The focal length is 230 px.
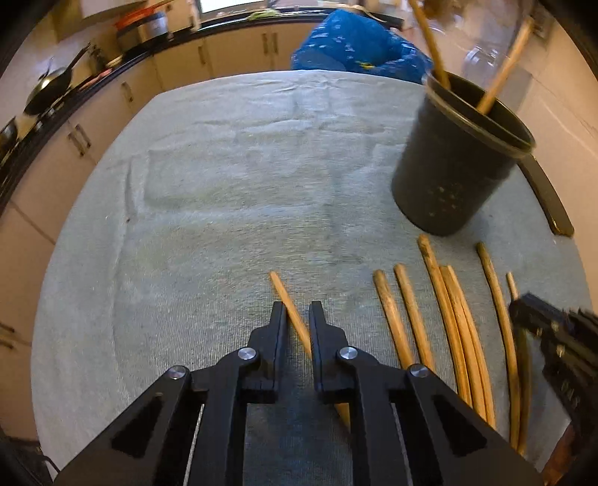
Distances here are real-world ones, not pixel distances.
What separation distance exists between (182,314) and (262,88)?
31.6 cm

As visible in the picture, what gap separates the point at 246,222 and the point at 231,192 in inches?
1.35

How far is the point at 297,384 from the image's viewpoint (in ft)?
0.358

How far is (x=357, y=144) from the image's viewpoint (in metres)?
0.202

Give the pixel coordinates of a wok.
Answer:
(49, 89)

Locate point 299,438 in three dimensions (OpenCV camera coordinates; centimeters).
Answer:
(0.1, 10.3, 9.4)

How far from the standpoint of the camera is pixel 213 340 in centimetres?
12.1

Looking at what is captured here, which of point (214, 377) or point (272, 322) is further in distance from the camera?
point (272, 322)

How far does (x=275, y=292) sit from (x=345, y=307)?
0.140 ft

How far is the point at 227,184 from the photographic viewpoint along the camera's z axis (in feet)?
0.585

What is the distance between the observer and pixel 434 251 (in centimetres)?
14.6

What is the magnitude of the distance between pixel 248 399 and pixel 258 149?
19.9 centimetres

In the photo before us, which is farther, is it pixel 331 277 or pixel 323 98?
pixel 323 98

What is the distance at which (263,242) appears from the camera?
151mm

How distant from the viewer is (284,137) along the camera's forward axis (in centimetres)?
20.8

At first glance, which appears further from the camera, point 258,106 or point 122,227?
point 258,106

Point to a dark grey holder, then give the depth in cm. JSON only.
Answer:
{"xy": [456, 164], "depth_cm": 10.1}

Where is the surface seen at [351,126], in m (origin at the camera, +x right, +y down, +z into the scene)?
(0.059, -0.133, 0.219)

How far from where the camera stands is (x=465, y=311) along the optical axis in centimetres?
12.0
